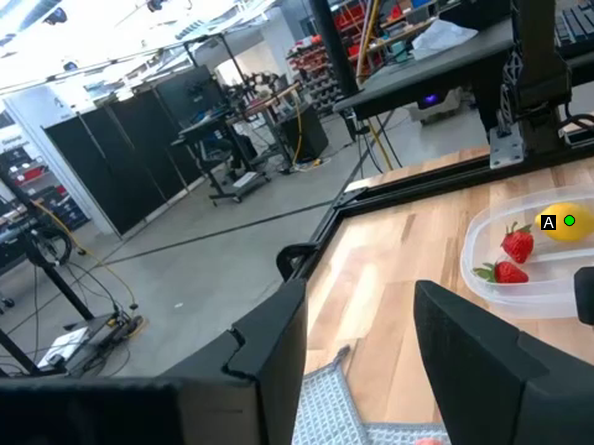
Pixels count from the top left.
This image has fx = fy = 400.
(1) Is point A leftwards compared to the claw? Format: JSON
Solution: {"answer": false}
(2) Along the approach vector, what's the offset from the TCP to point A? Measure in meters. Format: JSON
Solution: {"answer_m": 0.315}
